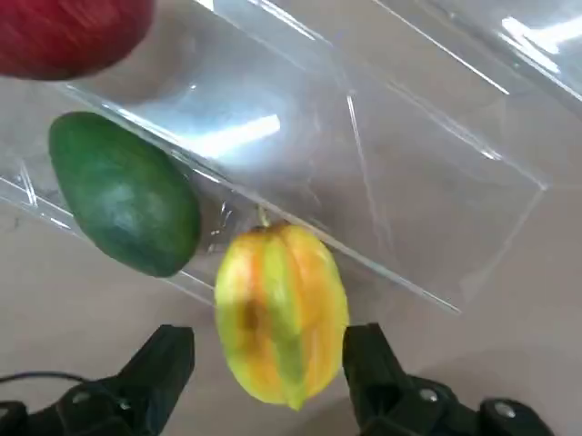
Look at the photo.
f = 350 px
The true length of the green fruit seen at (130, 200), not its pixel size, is 10 centimetres.
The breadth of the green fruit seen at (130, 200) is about 5 centimetres.
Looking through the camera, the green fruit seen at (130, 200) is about 16 centimetres away.
